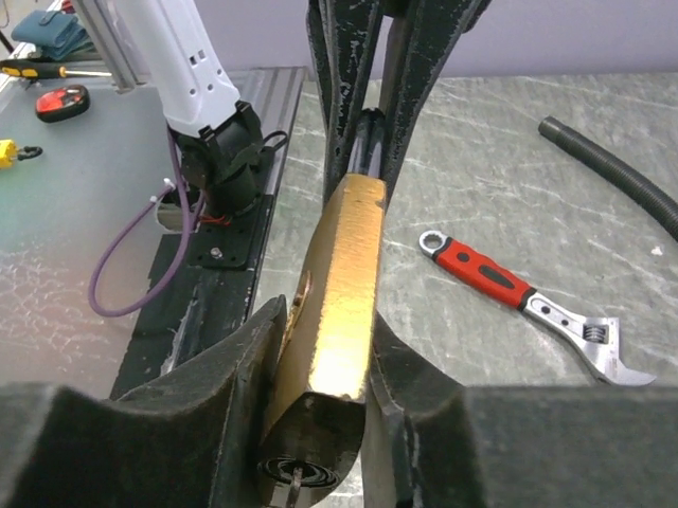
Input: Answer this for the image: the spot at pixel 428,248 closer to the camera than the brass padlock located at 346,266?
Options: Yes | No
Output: No
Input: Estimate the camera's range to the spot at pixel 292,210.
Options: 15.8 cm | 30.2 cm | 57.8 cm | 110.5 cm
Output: 57.8 cm
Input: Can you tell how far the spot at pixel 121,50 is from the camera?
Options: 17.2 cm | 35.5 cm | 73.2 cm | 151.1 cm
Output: 73.2 cm
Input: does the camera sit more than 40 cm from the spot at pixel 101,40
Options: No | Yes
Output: Yes
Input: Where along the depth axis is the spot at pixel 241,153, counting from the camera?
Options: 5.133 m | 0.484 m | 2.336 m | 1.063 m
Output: 0.484 m
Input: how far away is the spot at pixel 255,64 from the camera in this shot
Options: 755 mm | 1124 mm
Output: 755 mm
